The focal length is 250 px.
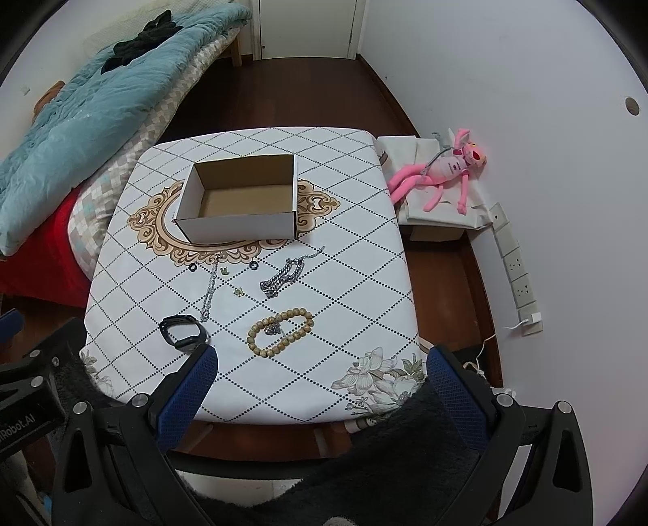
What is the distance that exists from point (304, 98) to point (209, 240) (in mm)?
1419

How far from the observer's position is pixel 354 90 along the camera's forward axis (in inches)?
55.21

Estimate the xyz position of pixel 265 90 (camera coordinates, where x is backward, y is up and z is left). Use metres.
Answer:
(-1.331, 1.262, 0.384)

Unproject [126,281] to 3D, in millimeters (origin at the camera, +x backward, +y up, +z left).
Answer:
(-335, -10, 337)

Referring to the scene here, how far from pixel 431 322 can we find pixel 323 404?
0.643 metres

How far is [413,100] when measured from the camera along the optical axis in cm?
105.0

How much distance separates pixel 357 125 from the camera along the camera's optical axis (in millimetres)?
1223

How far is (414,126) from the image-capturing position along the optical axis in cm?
112.1

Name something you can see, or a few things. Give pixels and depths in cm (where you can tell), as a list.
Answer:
- black watch [183, 329]: 31.9 cm
- pink plush toy [442, 172]: 76.1 cm
- thin silver chain [209, 292]
- white diamond-pattern cloth [344, 263]: 37.8 cm
- wooden bead bracelet [280, 332]
- thick silver chain bracelet [284, 276]

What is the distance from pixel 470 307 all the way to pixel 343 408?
2.548 ft

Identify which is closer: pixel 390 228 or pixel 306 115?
pixel 390 228

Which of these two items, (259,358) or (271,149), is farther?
(271,149)

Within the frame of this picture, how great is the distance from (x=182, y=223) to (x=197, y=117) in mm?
1373

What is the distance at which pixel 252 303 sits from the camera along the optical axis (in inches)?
13.54

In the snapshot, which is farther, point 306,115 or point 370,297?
point 306,115

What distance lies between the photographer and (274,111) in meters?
1.226

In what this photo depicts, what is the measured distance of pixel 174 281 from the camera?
345 mm

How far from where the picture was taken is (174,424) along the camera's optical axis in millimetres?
64
